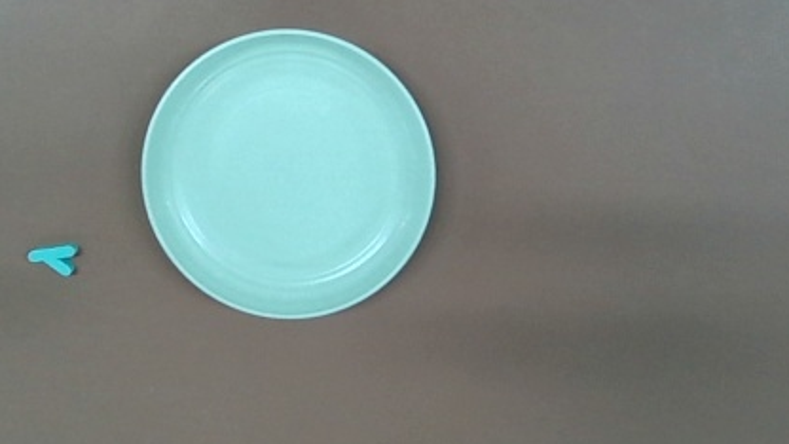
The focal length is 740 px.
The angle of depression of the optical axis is 76°.
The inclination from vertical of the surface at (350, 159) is 89°.
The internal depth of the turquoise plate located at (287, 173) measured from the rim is 0.021 m.
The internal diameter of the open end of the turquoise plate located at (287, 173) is 0.188 m.
